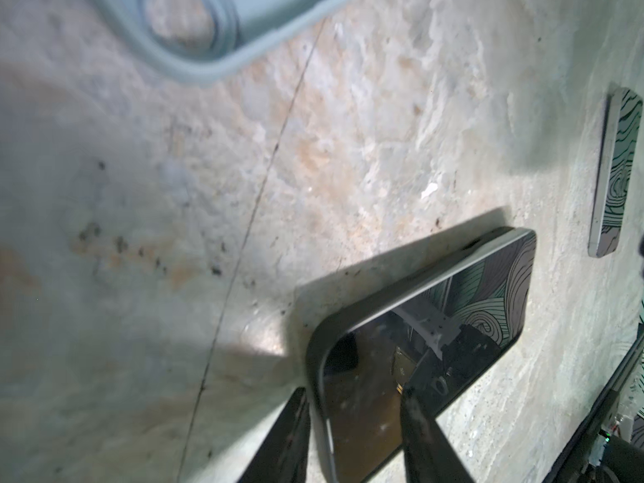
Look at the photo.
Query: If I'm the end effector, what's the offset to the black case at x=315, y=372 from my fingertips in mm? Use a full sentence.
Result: In the end effector's own frame, reaching the black case at x=315, y=372 takes a move of 12 millimetres left, 9 millimetres up and 4 millimetres forward.
